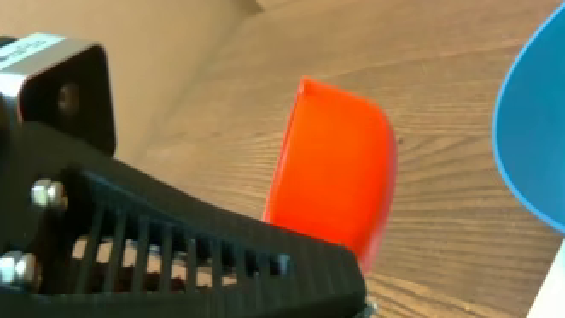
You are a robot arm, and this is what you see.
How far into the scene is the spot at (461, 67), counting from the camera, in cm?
46.9 centimetres
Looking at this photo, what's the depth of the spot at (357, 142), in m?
0.130 metres
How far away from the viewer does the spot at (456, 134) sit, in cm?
41.9 centimetres
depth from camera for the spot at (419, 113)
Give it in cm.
46.6 centimetres
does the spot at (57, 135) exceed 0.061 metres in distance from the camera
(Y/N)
Y
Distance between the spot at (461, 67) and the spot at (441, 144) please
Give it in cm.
8.2 centimetres
